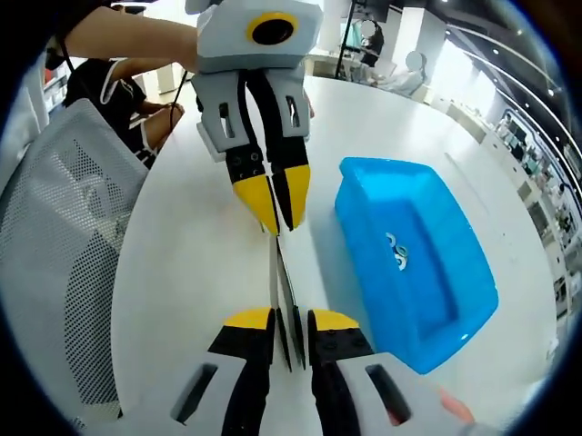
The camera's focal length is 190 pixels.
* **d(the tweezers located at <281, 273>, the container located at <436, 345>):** 15.8 cm.
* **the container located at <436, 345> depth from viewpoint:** 10.8 cm.
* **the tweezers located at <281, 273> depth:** 14.4 cm.
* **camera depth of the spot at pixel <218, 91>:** 9.8 cm.
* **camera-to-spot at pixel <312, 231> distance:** 16.9 cm.
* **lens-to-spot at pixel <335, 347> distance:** 6.6 cm.
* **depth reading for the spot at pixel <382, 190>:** 18.1 cm.
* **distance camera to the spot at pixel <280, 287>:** 13.8 cm.
